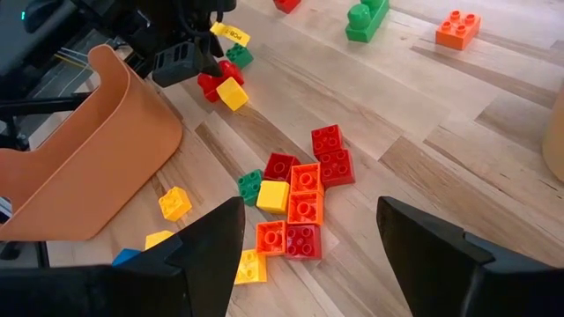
Q: Which way should the small green plastic brick at (x=367, y=12) be pushed to move it toward the nearest side edge of the photo, right or left?
A: Right
Q: Viewing this photo on a small screen that starts at the top and scrolls down, which of the small red plastic brick at (x=304, y=233) or the small green plastic brick at (x=367, y=12) comes into view last?
A: The small red plastic brick
Q: Sweeping upward from the bottom border of the picture, would the small green plastic brick at (x=367, y=12) be reached after the small red plastic brick at (x=304, y=233)?
A: Yes
